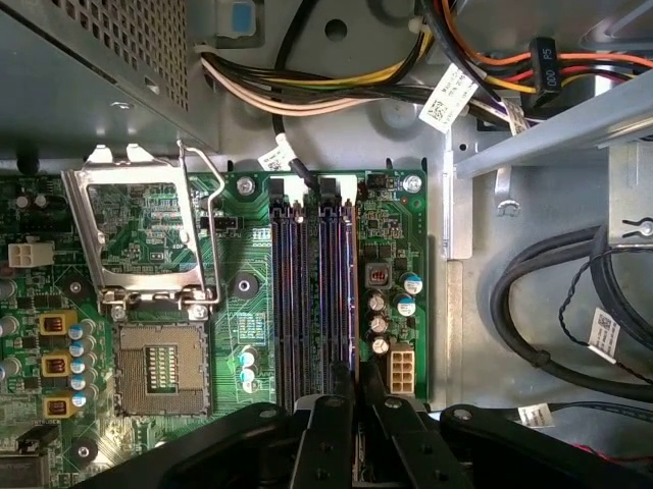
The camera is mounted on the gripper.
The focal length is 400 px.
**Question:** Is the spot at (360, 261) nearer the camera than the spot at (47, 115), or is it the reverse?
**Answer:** The nearer one is the spot at (47, 115).

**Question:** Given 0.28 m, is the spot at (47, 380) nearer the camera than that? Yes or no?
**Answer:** Yes.

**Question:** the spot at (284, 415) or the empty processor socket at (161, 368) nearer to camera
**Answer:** I'd say the spot at (284, 415).

